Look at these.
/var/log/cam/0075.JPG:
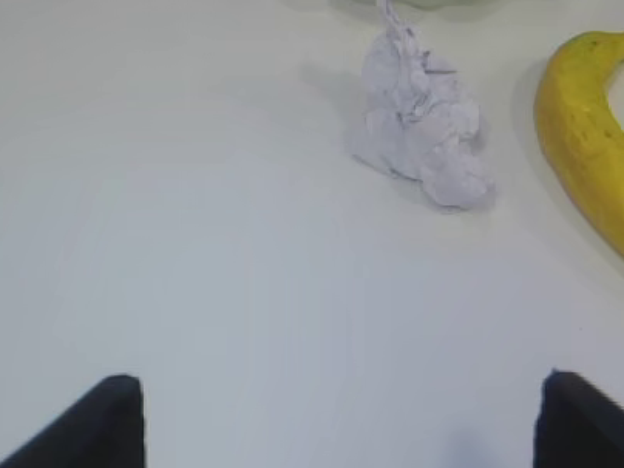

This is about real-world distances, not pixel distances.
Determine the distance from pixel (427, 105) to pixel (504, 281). The real-world distance between pixel (427, 105) and pixel (504, 281) is approximately 10.4 cm.
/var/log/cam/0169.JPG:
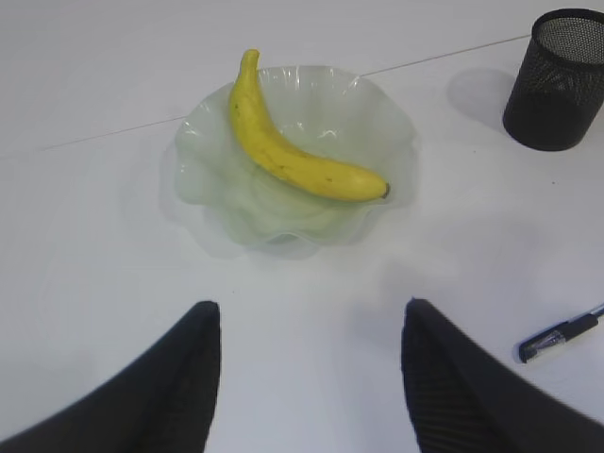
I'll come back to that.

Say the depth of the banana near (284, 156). The camera sees the banana near (284, 156) at a depth of 42.4 cm.
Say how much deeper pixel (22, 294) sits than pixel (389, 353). With pixel (389, 353) set to zero depth, pixel (22, 294) sits at 5.3 cm.
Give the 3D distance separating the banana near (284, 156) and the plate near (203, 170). The actual distance between the banana near (284, 156) and the plate near (203, 170) is close to 7.6 cm.
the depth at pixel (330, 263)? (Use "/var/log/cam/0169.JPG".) The distance from the camera to pixel (330, 263) is 40.4 cm.
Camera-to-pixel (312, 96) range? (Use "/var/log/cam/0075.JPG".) In camera coordinates, pixel (312, 96) has a depth of 47.9 cm.
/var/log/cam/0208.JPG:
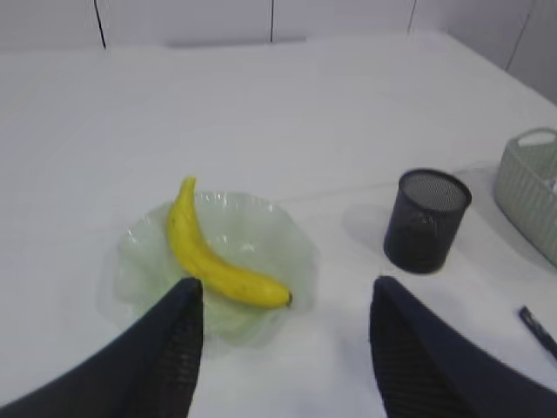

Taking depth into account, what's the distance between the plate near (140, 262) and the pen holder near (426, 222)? As the crow flies, the plate near (140, 262) to the pen holder near (426, 222) is 32.8 cm.
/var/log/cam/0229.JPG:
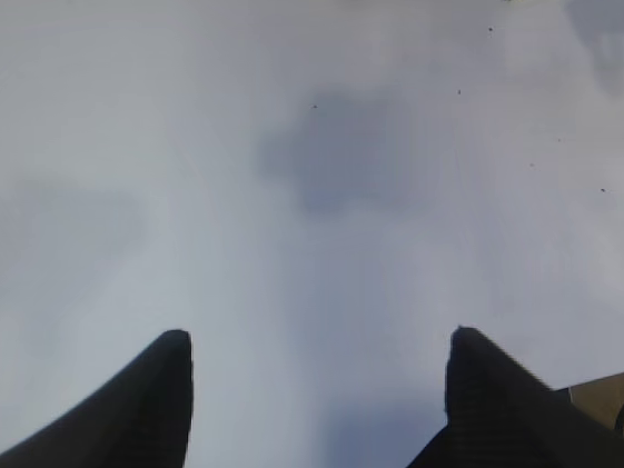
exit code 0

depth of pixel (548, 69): Relative to the camera, pixel (548, 69) sits at a depth of 31.3 cm.
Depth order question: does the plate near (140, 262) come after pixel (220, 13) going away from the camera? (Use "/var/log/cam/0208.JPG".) no
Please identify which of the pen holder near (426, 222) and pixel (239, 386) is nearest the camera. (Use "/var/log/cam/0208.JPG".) Looking at the pen holder near (426, 222) and pixel (239, 386), the camera sits closer to pixel (239, 386).
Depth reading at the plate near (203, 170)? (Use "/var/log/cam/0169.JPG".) The plate near (203, 170) appears at a camera distance of 42.9 cm.
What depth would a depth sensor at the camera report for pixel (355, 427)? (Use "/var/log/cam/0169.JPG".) Relative to the camera, pixel (355, 427) sits at a depth of 32.8 cm.
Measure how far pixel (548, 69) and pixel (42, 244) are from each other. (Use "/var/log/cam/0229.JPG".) The 3D distance between pixel (548, 69) and pixel (42, 244) comes to 28.8 cm.
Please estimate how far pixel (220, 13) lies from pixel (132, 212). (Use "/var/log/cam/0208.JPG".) Between pixel (220, 13) and pixel (132, 212), the distance is 63.0 cm.
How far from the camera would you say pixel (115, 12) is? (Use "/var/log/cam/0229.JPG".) In camera coordinates, pixel (115, 12) has a depth of 27.8 cm.
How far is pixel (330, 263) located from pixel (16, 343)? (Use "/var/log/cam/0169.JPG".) The Euclidean distance from pixel (330, 263) to pixel (16, 343) measures 26.7 cm.
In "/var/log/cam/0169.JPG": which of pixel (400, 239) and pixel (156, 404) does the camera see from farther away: Looking at pixel (400, 239) and pixel (156, 404), the one further back is pixel (400, 239).
